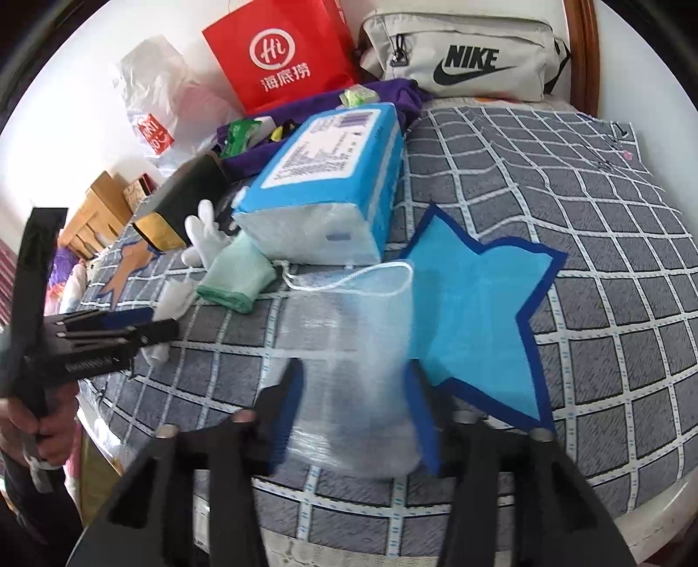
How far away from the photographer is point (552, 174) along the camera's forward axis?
173mm

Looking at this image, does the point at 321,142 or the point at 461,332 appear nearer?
the point at 461,332

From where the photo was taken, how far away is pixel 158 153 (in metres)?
0.400

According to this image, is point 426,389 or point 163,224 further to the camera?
point 163,224

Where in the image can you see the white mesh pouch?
(349, 349)

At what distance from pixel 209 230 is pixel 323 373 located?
0.566ft

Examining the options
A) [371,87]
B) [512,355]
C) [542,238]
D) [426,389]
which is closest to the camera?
[426,389]

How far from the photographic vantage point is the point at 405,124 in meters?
0.246

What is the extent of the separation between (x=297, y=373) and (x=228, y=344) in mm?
91

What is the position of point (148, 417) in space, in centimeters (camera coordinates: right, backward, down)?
(-16.5, -15.2, 9.6)

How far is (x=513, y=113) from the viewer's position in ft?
0.855

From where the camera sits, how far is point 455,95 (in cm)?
32.4

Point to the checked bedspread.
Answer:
(589, 218)

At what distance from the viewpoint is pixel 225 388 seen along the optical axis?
152mm

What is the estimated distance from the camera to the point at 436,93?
1.081 feet

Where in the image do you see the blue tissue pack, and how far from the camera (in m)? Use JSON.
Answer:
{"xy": [332, 175], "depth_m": 0.146}

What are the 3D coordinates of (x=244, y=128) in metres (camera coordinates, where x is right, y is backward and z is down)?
(-0.180, -0.349, -0.276)

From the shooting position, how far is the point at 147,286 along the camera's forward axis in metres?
0.247

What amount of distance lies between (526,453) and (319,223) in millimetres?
145

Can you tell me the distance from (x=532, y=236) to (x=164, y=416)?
0.287 m
